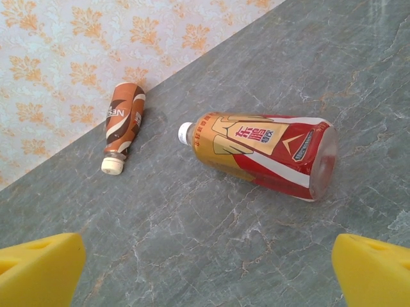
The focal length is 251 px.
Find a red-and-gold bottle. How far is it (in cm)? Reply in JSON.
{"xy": [263, 154], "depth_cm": 22.1}
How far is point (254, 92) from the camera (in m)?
0.366
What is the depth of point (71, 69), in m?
0.463
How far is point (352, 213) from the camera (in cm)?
22.0
